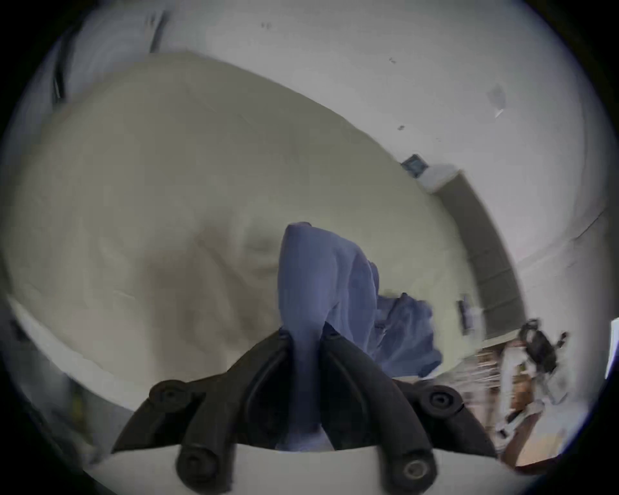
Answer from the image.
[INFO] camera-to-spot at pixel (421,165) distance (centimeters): 110
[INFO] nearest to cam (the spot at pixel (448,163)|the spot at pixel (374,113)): spot at pixel (374,113)
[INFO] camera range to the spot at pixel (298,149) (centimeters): 41
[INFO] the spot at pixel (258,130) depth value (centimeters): 36
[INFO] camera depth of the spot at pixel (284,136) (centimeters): 41
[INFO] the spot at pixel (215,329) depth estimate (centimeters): 18
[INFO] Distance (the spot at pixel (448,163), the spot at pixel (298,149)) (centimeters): 131
